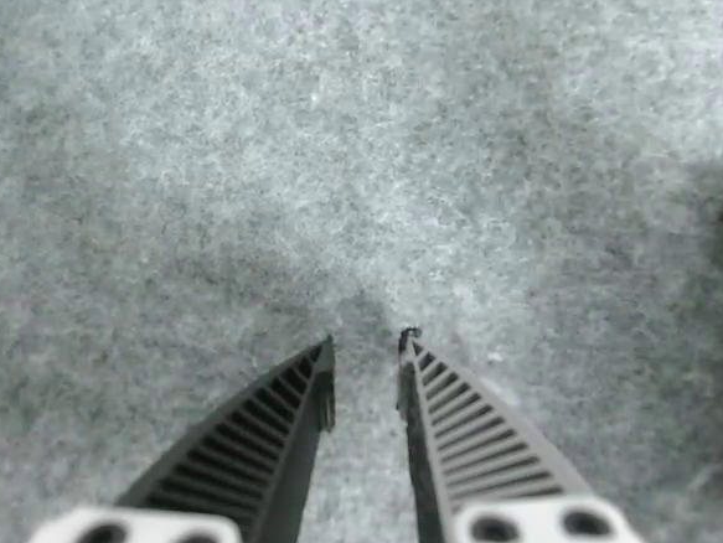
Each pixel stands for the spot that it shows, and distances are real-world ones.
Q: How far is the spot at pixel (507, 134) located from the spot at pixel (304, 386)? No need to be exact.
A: Taking depth into account, the spot at pixel (507, 134) and the spot at pixel (304, 386) are 8 centimetres apart.
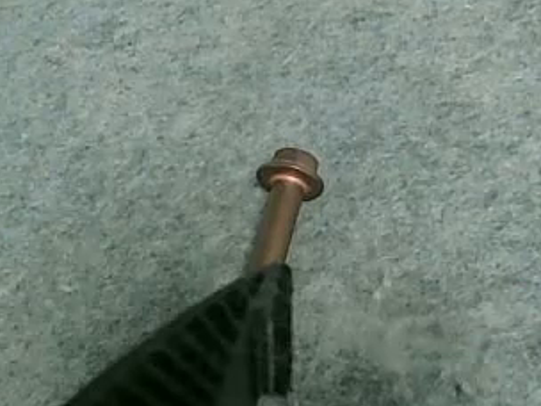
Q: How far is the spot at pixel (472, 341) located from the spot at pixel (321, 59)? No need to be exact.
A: Taking depth into account, the spot at pixel (472, 341) and the spot at pixel (321, 59) are 12 centimetres apart.
